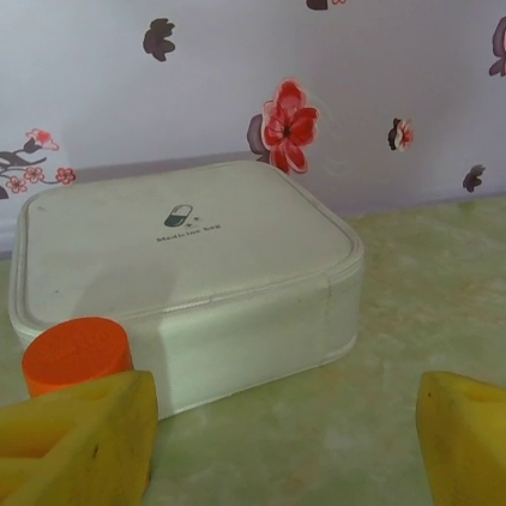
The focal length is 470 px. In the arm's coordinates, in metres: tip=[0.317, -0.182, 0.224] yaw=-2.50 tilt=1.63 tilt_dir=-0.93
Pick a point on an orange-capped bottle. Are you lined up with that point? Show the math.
Orange-capped bottle: at (77, 353)
Spot straight below the gripper: below the image
Gap right in the image ≈ -0.104 m
Gap up in the image ≈ 0.109 m
Image right, in the arm's axes = (cos(yaw), sin(yaw)) = (cos(-2.50), sin(-2.50)) = (-0.801, -0.598)
Image up, in the arm's axes = (-sin(yaw), cos(yaw)) = (0.598, -0.801)
Move = gap right × image right + gap up × image up = -0.104 × (-0.801, -0.598) + 0.109 × (0.598, -0.801) = (0.148, -0.025) m
New position = tip + move = (0.317, -0.182) + (0.148, -0.025) = (0.465, -0.207) m
Distance to move = √(0.148² + (-0.025)²) = 0.150 m
Lined up (within 0.02 m)? 0.150 ≥ 0.02, so no
